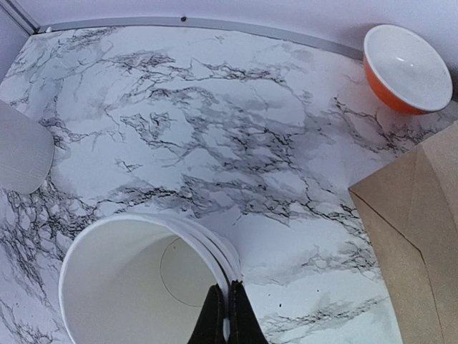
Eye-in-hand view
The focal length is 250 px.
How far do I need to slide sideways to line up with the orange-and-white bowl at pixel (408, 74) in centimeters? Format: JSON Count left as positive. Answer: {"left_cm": -22.5}
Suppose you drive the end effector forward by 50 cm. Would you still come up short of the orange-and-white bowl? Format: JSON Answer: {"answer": false}
